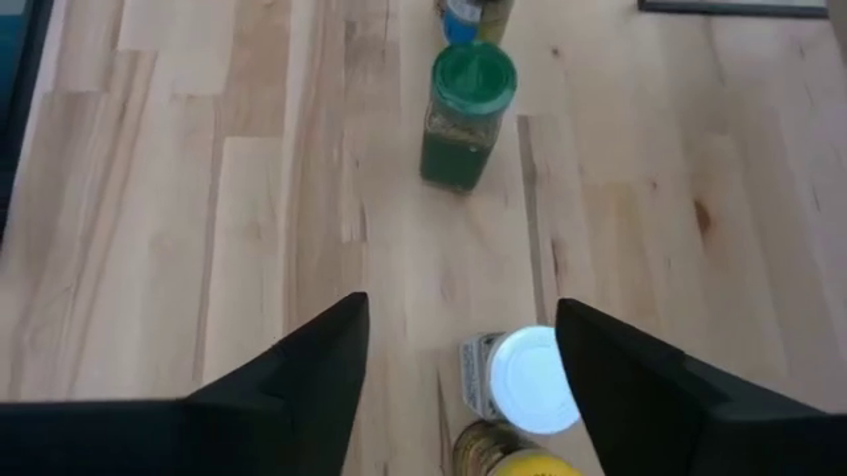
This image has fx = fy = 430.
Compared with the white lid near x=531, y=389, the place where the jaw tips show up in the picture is higher.
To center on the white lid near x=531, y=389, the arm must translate right.
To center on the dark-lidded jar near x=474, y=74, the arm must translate right.
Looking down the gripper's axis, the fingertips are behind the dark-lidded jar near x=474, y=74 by 14.1 cm.
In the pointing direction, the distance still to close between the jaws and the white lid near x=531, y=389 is 5.2 cm.
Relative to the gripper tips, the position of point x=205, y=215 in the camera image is higher.
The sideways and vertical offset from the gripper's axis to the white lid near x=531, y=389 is 3.4 cm right and 6.7 cm down.
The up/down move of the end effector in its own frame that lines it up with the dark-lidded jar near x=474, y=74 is 5.9 cm up.
